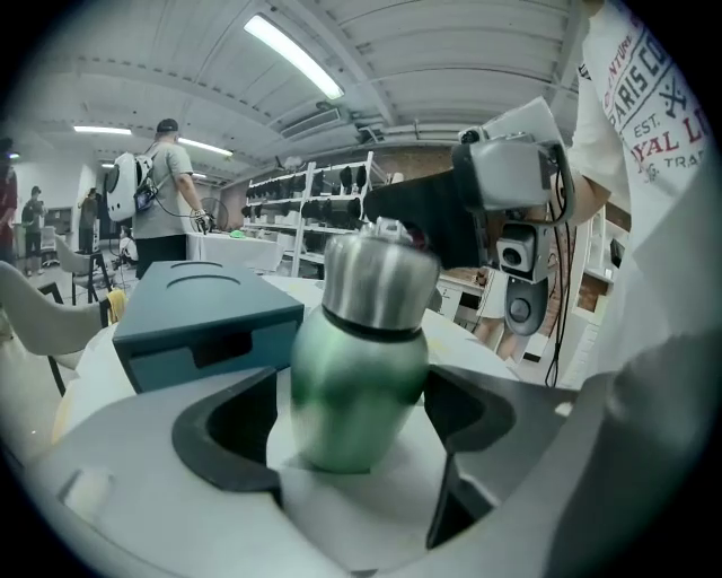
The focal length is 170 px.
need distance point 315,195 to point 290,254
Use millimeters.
About 985 millimeters
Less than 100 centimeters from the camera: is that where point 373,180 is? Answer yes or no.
No
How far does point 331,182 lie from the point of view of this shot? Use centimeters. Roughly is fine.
About 239 centimeters
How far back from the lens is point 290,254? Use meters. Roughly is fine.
About 2.59 meters
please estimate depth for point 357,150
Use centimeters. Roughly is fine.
About 254 centimeters
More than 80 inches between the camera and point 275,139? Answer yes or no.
Yes
